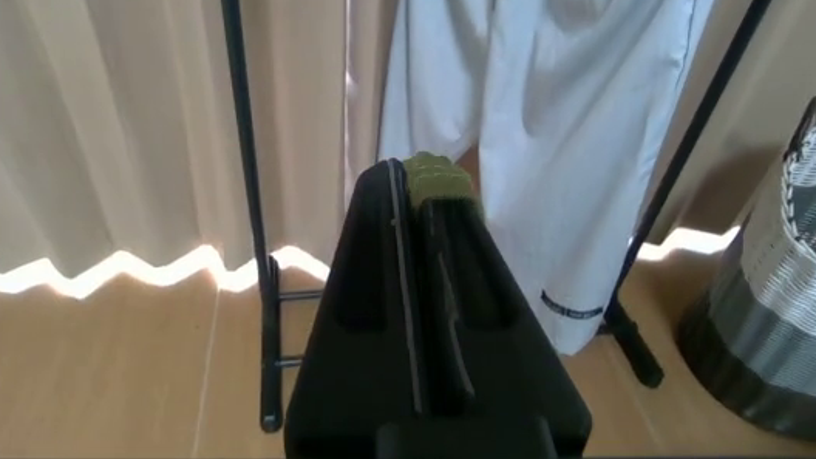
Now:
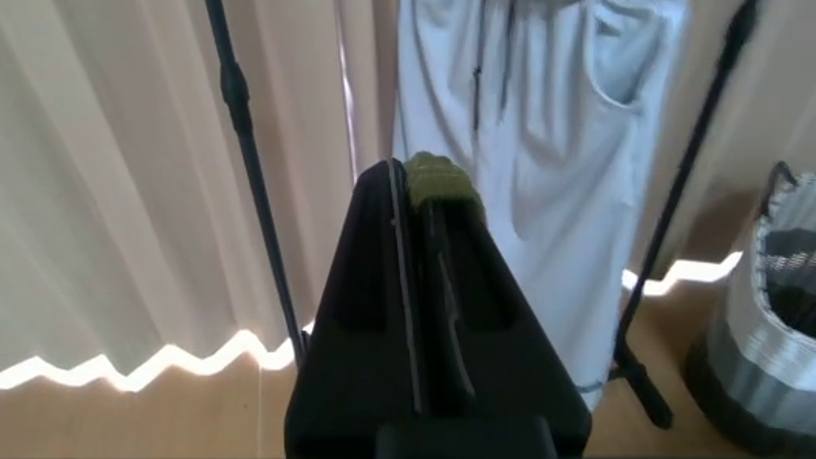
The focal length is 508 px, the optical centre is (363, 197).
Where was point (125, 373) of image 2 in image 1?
[70, 276]
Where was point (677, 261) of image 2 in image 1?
[677, 229]
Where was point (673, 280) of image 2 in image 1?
[670, 247]
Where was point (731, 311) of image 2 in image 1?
[746, 255]
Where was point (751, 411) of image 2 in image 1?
[754, 368]
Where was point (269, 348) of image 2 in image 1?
[230, 267]
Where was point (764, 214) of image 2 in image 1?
[795, 150]
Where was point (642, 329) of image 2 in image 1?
[635, 290]
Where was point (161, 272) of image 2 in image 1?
[118, 158]
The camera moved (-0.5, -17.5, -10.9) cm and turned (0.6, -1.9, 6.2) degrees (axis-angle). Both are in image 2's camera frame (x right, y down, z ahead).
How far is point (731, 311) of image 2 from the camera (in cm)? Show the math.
Match in image 1: (746, 255)
Lens distortion: too large to triangulate
Estimated depth ≈ 88.8 cm
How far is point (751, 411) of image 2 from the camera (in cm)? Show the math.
Match in image 1: (754, 368)
Lens distortion: too large to triangulate
Estimated depth ≈ 91.6 cm
